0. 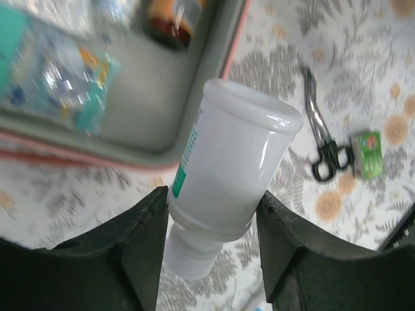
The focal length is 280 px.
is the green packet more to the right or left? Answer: right
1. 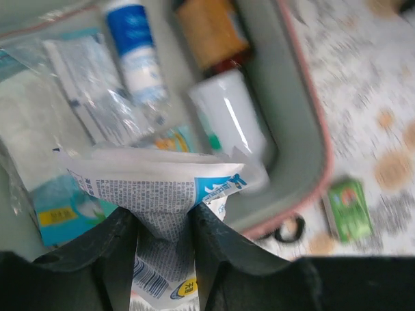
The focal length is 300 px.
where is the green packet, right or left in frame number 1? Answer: right
